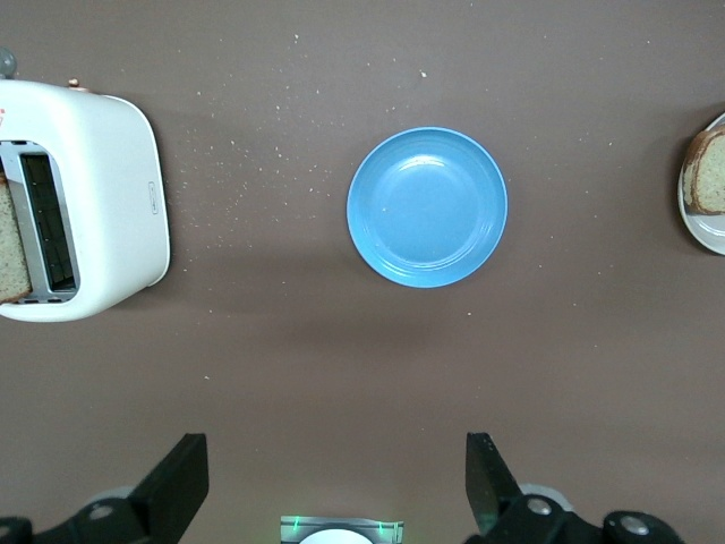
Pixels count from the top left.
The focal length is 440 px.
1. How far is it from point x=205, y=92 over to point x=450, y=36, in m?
Just about 0.298 meters.
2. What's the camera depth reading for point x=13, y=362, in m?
About 0.609 meters.
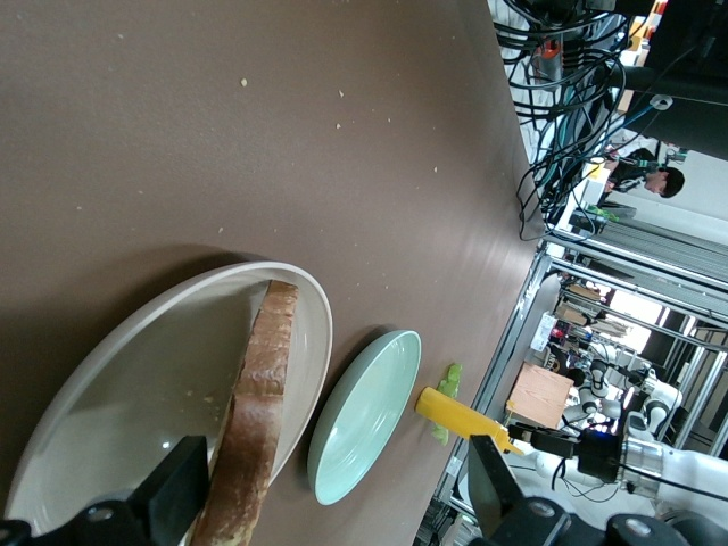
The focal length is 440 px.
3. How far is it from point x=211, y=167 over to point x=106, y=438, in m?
Just about 0.136 meters.
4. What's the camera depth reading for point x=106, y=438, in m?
About 0.205 meters.
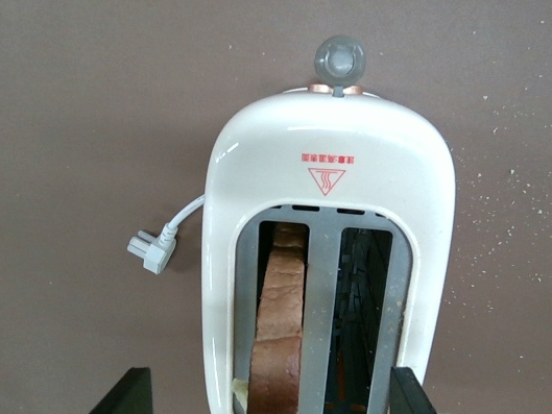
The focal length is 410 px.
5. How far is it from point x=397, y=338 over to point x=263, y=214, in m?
Just about 0.098 meters.
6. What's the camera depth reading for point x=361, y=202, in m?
About 0.190 meters.
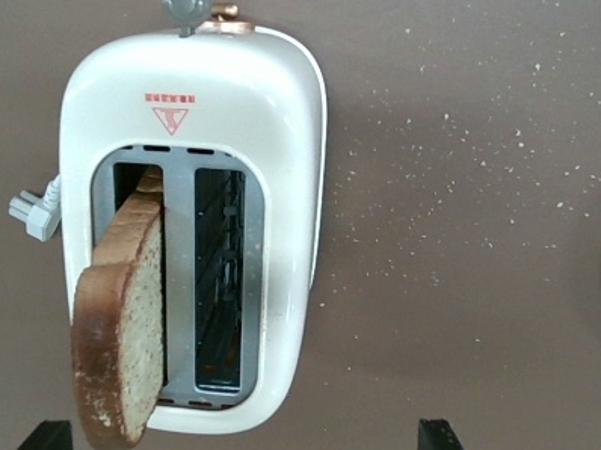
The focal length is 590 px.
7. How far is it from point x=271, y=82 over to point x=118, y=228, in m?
Just about 0.098 meters.
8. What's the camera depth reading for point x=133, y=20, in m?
About 0.415 meters.
